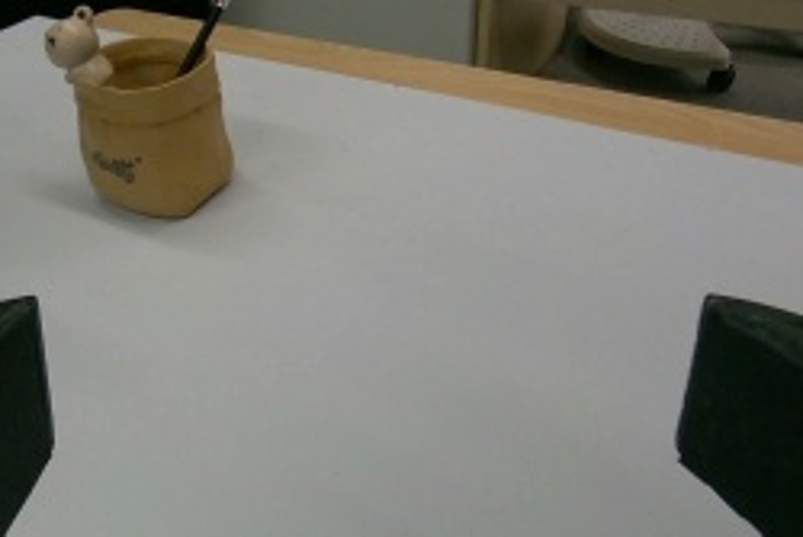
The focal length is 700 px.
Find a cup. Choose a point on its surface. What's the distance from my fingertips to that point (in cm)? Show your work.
Where the fingertips would meet: pixel (355, 319), depth ≈ 11.2 cm
Cup: pixel (152, 127), depth ≈ 35.1 cm
Forward = object depth - fingertip depth = 35.1 - 11.2 = 23.9 cm
Right of the fingertips ≈ -8.3 cm
Down from the fingertips ≈ -8.3 cm
Straight-line distance = √(forward² + right² + down²) = √(23.9² + (-8.3)² + (-8.3)²) = 26.6 cm
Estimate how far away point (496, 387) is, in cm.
27.1
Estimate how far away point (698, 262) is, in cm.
31.7
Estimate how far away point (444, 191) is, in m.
0.382
